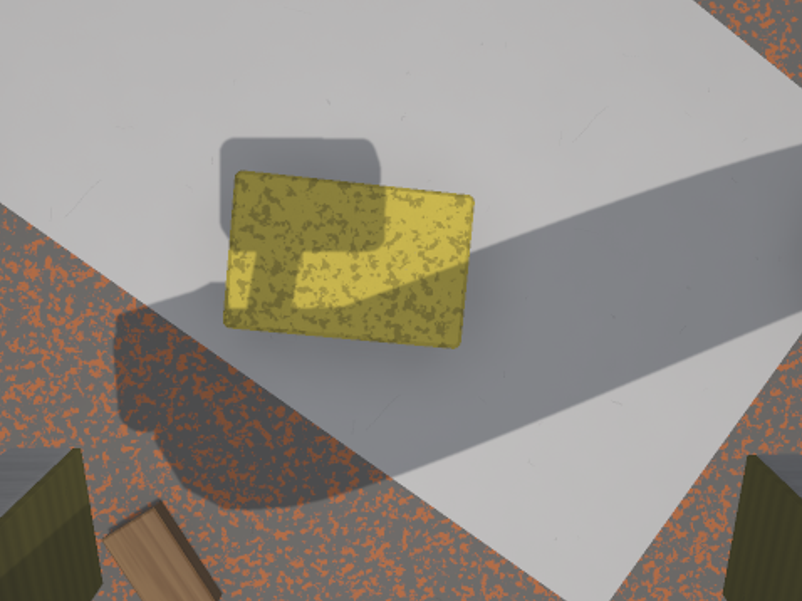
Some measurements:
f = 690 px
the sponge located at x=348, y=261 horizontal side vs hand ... Left
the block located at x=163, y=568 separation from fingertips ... 27.5cm
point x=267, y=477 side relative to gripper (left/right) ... Left
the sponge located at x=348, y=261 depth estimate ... 31.6cm
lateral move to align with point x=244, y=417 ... Left by 8.2cm
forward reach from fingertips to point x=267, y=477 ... 23.0cm
